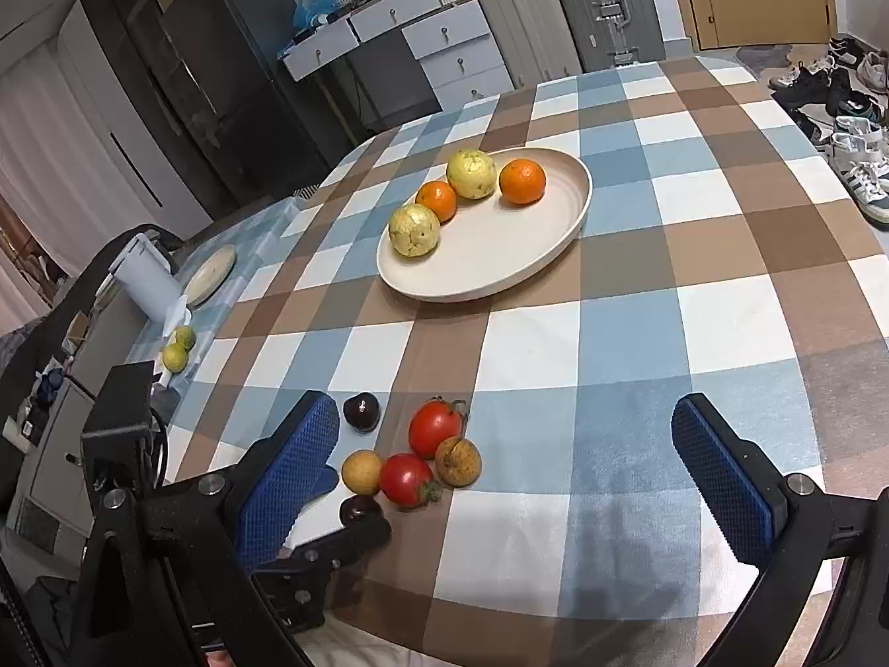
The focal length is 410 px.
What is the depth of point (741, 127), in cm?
36.2
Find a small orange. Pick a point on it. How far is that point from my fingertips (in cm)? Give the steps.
Where the fingertips would meet: at (508, 395), depth ≈ 12.9 cm
Small orange: at (521, 179), depth ≈ 36.5 cm
Ahead = object depth - fingertip depth = 36.5 - 12.9 = 23.6 cm
Right of the fingertips ≈ 1.4 cm
Down from the fingertips ≈ -13.3 cm
Straight-line distance = √(ahead² + right² + down²) = √(23.6² + 1.4² + (-13.3)²) = 27.1 cm
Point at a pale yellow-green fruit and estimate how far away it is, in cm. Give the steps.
Position in the image: (470, 170)
Edges: (472, 150), (472, 199)
Apparent span = 199 - 150 = 49 px
Actual span ≈ 5.1 cm
Depth = focal length · actual span / apparent span = 410 · 5.1 / 49 = 42.7 cm
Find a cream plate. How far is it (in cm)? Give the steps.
Position in the image: (495, 244)
Edges: (402, 293), (583, 164)
Apparent span = √((583 - 402)² + (293 - 164)²) = 222 px
Actual span ≈ 20.2 cm
Depth = focal length · actual span / apparent span = 410 · 20.2 / 222 = 37.3 cm
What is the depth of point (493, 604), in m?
0.162
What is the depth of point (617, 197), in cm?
35.1
